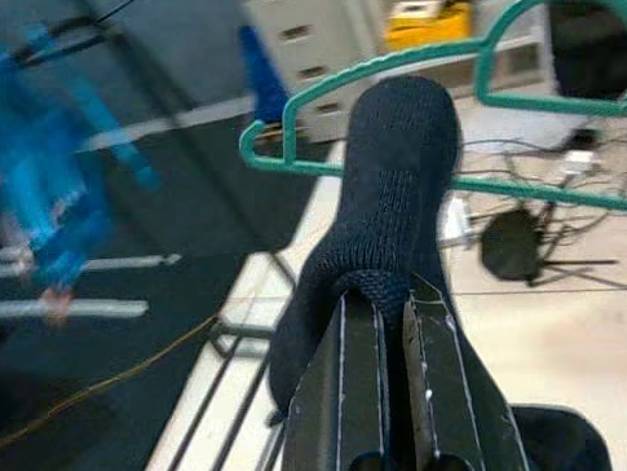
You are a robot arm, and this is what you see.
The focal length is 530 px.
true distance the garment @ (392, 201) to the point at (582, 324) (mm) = 954
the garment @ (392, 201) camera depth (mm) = 110
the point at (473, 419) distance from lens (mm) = 67
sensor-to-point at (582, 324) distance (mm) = 922
